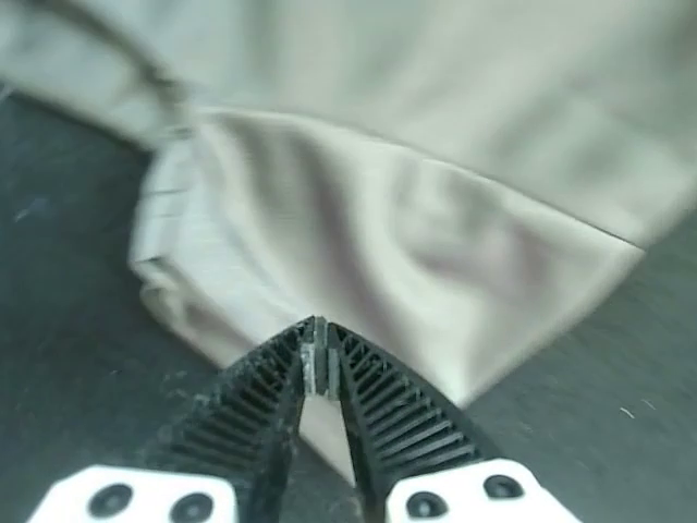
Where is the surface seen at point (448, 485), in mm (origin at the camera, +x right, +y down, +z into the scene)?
(14, 35, 77)

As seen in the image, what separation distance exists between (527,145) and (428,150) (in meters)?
0.03

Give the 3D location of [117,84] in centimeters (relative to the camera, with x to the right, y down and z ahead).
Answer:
(-7.1, -5.2, 14.5)

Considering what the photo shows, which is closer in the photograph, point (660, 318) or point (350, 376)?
point (350, 376)

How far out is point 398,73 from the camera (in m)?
0.15

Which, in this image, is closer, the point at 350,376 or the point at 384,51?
the point at 350,376

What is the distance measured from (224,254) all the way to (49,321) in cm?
6.5

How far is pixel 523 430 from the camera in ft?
0.59

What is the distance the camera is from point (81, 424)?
17.1 cm

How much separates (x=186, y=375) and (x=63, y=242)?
58 millimetres

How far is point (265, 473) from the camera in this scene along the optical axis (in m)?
0.08

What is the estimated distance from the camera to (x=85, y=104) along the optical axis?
144 mm

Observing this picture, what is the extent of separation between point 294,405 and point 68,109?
4.37 inches

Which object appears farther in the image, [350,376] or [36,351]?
[36,351]

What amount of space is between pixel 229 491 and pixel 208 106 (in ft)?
0.37

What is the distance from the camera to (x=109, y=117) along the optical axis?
0.15 meters

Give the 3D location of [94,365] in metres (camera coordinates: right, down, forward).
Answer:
(-0.089, 0.035, 0.165)

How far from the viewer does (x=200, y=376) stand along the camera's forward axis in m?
0.17

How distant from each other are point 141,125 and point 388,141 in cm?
7.4

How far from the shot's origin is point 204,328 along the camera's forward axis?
15.6 cm

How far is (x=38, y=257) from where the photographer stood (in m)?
0.15
